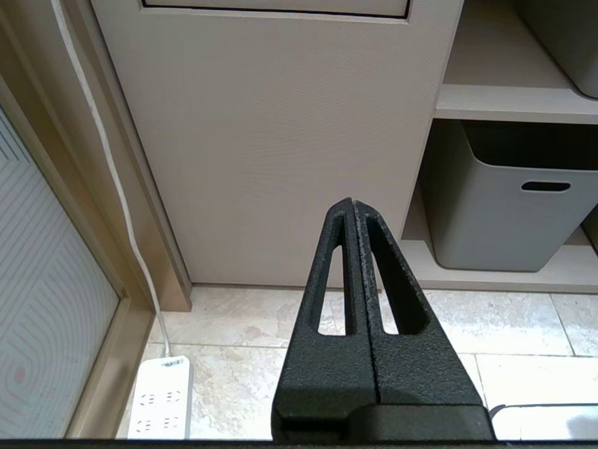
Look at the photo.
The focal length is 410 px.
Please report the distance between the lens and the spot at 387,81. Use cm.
50.7
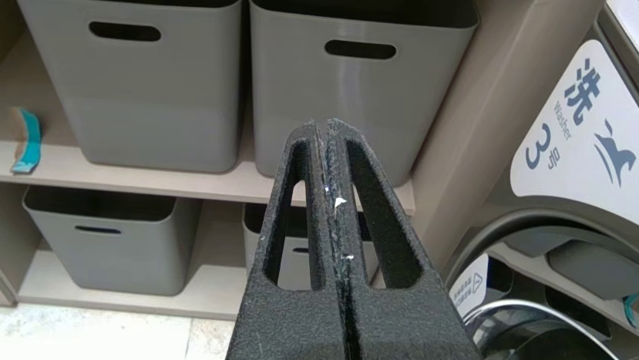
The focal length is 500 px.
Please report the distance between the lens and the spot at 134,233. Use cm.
84.6
